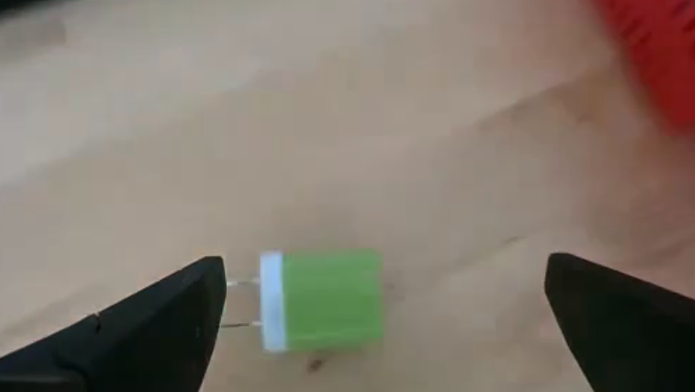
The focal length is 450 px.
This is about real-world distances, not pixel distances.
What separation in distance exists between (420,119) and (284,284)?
90 mm

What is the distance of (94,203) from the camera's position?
0.566 ft

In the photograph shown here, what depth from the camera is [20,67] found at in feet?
0.60

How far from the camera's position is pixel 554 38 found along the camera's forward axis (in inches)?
7.50

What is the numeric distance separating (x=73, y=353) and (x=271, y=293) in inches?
3.42

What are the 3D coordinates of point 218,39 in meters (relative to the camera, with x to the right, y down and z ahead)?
(-0.055, -0.067, 0.192)

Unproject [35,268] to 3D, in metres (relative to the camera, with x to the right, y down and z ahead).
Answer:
(-0.116, 0.027, 0.165)

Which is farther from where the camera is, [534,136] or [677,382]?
[534,136]

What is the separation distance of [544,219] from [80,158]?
0.610 ft

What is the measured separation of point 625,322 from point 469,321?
0.311 feet

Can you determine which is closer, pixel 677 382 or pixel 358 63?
pixel 677 382

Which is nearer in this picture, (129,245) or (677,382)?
(677,382)

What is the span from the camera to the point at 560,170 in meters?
0.18

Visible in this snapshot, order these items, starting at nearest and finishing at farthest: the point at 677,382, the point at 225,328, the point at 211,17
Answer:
1. the point at 677,382
2. the point at 225,328
3. the point at 211,17

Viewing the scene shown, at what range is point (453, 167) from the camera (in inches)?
7.34

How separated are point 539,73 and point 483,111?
0.087 ft

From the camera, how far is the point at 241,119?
185 mm

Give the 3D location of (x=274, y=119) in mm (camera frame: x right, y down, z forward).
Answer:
(-30, -31, 186)

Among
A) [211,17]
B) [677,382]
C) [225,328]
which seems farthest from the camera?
[211,17]

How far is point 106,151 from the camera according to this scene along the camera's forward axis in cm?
17.8

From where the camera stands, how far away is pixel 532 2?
0.20m

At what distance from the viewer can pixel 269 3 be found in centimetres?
19.8

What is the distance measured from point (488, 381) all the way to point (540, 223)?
0.06 m
